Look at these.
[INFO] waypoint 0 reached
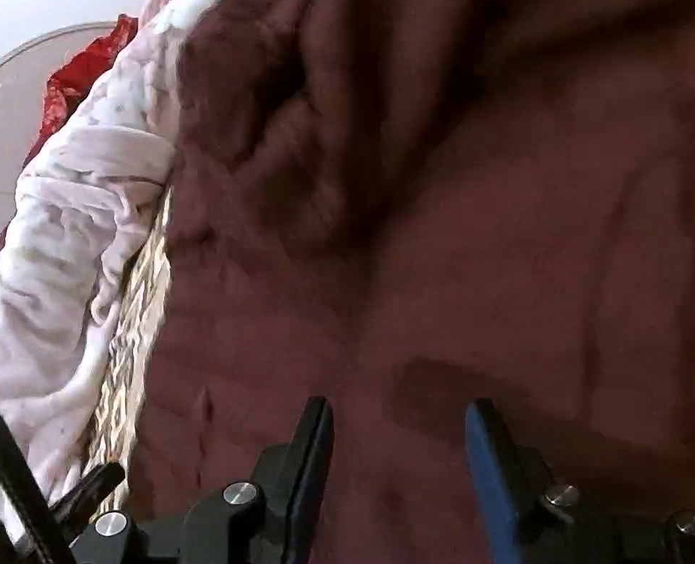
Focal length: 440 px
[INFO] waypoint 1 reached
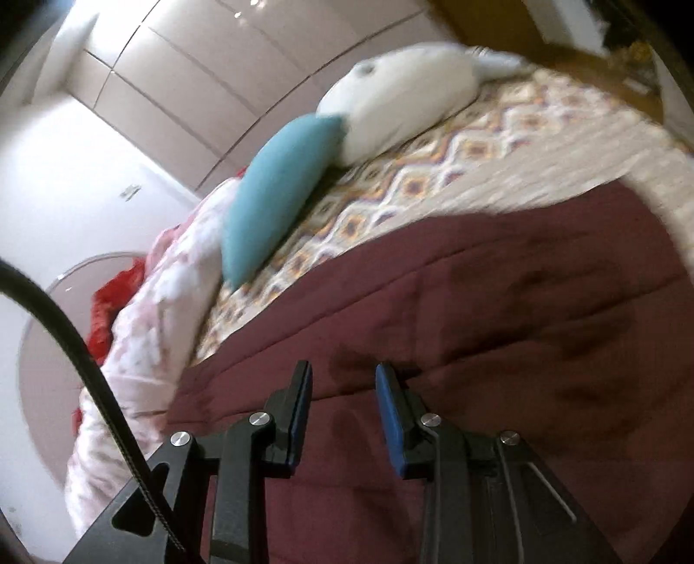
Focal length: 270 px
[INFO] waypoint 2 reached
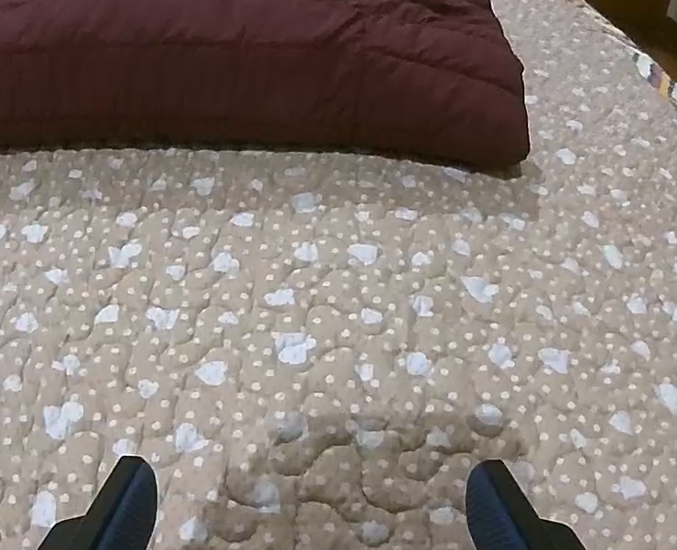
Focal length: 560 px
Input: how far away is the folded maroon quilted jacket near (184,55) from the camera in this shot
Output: 28.7cm, roughly.
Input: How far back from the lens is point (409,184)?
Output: The depth is 31.8cm.
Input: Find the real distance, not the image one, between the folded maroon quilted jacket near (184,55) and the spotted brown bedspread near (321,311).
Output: Straight line: 16.4cm.
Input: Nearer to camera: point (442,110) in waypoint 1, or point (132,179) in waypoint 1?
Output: Should be point (442,110) in waypoint 1.
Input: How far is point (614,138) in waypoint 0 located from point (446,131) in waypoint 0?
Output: roughly 6.7cm
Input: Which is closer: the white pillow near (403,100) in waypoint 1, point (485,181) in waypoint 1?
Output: It looks like point (485,181) in waypoint 1 is nearer.
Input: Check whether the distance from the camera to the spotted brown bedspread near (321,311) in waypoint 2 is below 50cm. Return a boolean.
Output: True
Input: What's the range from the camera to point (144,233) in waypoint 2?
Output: 27.4cm.
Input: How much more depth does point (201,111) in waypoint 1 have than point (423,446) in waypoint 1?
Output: It's 119.6cm farther away.
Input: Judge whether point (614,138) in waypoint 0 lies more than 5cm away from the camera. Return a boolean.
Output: True
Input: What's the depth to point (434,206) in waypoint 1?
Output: It's about 31.3cm away.
